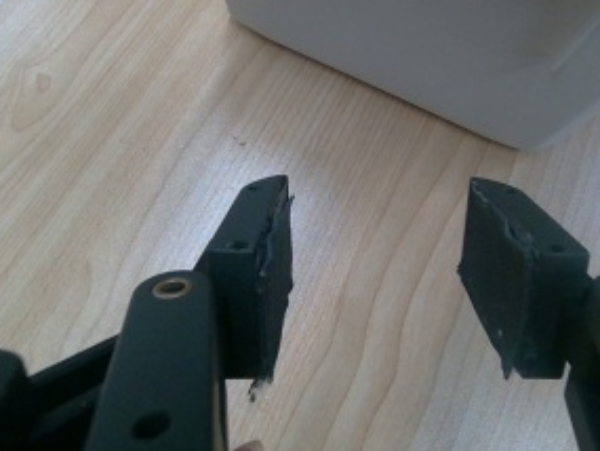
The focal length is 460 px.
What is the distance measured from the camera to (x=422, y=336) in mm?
175

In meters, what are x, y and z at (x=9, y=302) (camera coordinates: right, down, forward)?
(-0.110, 0.029, 0.187)

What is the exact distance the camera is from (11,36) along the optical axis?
215mm

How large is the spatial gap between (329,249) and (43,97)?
139 millimetres

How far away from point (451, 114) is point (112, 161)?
0.143m

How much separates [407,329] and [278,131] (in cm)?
9.8

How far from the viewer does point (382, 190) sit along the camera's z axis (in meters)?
0.190

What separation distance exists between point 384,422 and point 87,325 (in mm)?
118

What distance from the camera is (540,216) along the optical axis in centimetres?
8.6

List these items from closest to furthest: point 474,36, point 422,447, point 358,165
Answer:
1. point 474,36
2. point 422,447
3. point 358,165

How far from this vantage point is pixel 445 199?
0.188m

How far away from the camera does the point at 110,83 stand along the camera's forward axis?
207 mm

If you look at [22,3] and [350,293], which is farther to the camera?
[22,3]

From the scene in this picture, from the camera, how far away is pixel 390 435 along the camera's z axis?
168 mm

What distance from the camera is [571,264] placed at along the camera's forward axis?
7.2cm

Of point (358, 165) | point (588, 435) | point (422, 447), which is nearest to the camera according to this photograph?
point (588, 435)

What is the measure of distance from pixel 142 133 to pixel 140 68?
0.031 metres

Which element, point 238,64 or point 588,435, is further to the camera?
point 238,64

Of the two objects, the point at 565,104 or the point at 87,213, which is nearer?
the point at 565,104

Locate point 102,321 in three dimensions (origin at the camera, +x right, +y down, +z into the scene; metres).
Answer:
(-0.075, 0.037, 0.184)

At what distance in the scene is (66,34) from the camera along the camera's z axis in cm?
21.4

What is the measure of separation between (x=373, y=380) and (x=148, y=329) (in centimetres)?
12.3

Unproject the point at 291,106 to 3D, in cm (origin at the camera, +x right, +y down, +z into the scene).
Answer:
(-0.3, -5.2, 20.0)
